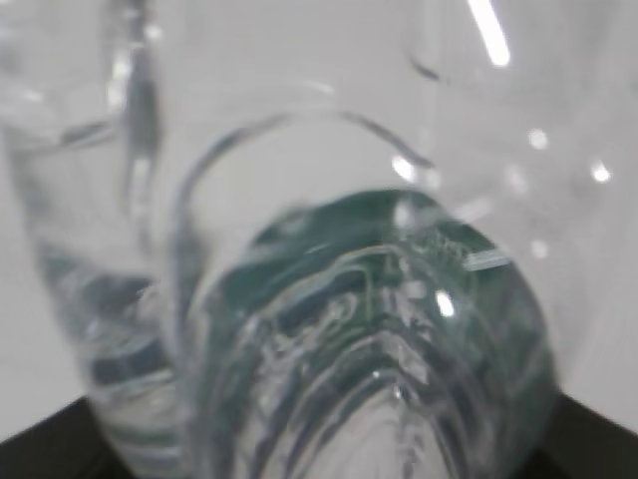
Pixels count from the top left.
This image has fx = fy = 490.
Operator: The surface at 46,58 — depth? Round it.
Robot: 27 centimeters
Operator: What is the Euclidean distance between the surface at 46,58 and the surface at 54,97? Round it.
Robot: 2 centimeters
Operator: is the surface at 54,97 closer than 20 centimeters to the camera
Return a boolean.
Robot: false
